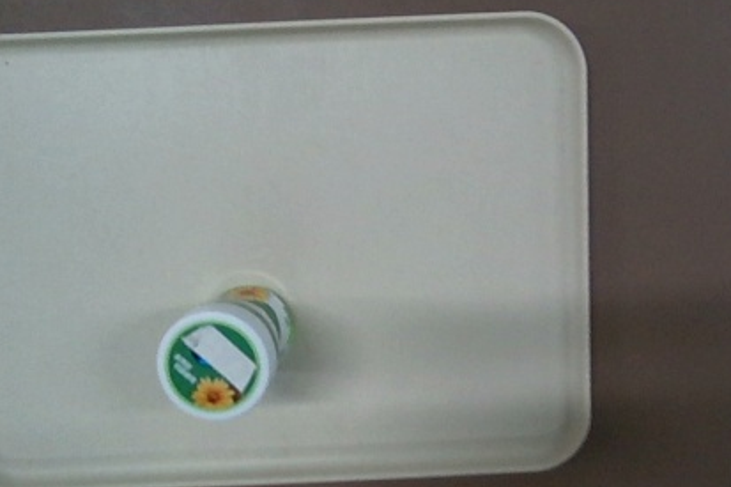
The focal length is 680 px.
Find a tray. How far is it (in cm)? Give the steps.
Position in the image: (384, 170)
Edges: (241, 24), (261, 483)
Span in the image = √((261 − 241)² + (483 − 24)²) = 459 px
Actual span ≈ 27.3 cm
Depth = focal length × actual span ÷ span in the image = 680 × 27.3 ÷ 459 = 40.4 cm
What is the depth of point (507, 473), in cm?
42.5
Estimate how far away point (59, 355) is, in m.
0.407
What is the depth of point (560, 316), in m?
0.410
